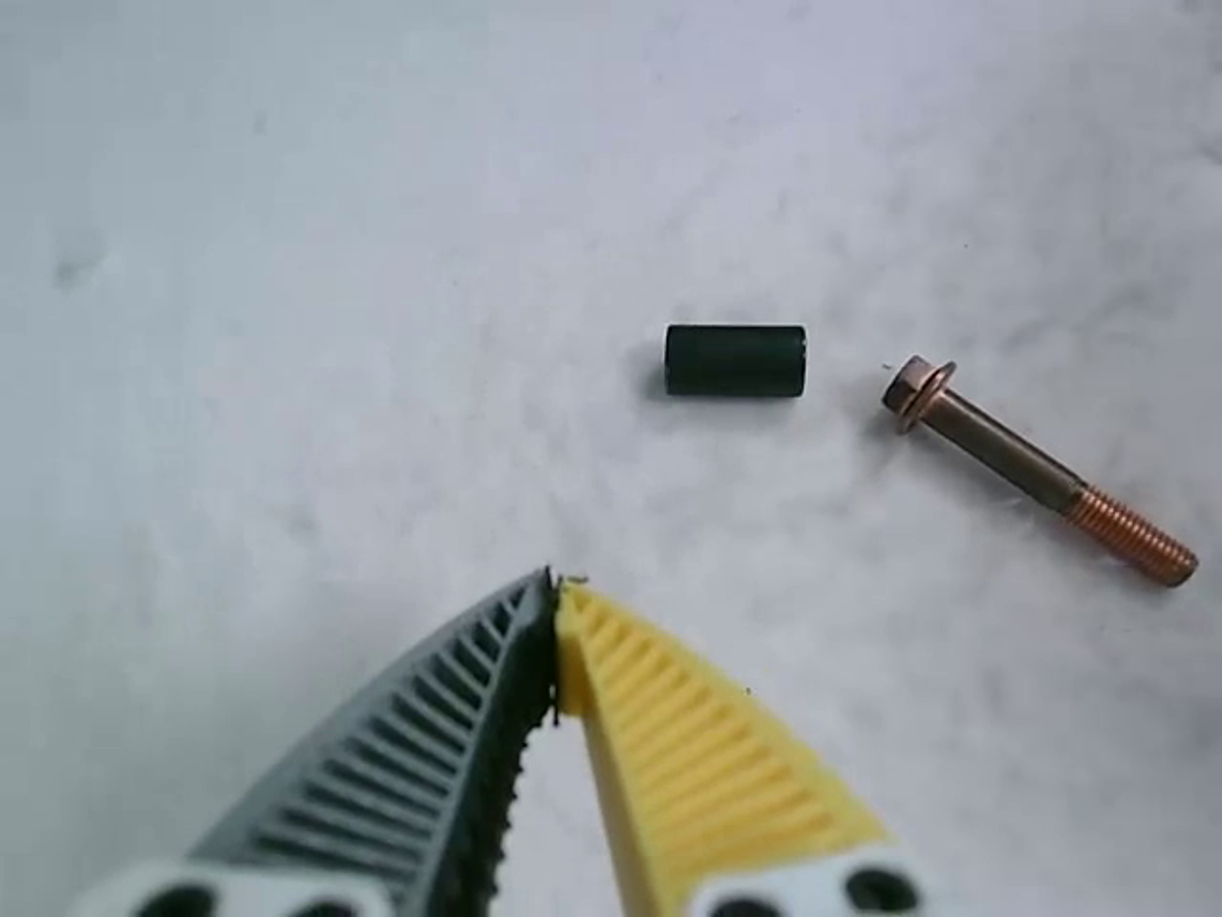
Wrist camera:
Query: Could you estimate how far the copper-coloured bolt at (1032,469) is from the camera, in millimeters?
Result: The camera is 187mm from the copper-coloured bolt at (1032,469).
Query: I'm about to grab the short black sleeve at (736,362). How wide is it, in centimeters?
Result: The short black sleeve at (736,362): about 1.6cm.
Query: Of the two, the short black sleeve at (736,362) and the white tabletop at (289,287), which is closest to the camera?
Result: It looks like the short black sleeve is nearer.
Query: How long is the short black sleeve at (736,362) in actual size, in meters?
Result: 0.032m.
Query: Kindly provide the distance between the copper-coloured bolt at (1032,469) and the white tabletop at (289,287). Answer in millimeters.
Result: ~188mm
